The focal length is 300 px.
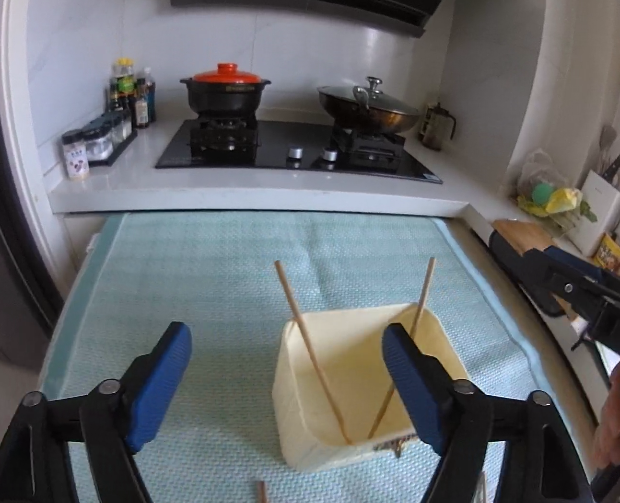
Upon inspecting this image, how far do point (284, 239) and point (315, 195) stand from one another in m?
0.124

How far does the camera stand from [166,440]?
0.241 metres

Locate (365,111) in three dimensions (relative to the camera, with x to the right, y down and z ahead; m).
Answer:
(0.147, -0.356, 0.692)

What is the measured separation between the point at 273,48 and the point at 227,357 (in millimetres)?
981

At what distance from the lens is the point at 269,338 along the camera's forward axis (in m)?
0.377

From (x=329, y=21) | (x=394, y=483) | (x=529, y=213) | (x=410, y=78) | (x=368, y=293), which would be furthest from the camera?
(x=410, y=78)

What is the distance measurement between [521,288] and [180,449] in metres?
0.678

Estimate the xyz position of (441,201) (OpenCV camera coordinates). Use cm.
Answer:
(33.1, -12.2, 68.2)

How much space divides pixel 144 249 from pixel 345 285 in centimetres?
35.1

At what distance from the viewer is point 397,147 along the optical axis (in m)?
0.823

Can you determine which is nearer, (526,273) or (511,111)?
(526,273)

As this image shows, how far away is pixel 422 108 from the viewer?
1093mm

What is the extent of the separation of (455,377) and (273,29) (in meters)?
1.076

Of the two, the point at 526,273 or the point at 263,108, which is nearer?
the point at 526,273

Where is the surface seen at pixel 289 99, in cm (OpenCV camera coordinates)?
(-6.7, -55.8, 98.4)

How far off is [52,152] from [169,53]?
1.880 ft

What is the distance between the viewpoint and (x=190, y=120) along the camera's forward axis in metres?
0.879

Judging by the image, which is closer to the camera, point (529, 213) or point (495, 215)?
point (495, 215)

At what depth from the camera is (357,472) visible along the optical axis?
25.3 centimetres

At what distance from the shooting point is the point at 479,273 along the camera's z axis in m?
0.566

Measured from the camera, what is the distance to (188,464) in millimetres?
228

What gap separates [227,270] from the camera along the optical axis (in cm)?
46.1

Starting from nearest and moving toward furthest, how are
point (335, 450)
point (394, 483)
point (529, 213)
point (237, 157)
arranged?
point (335, 450) < point (394, 483) < point (237, 157) < point (529, 213)
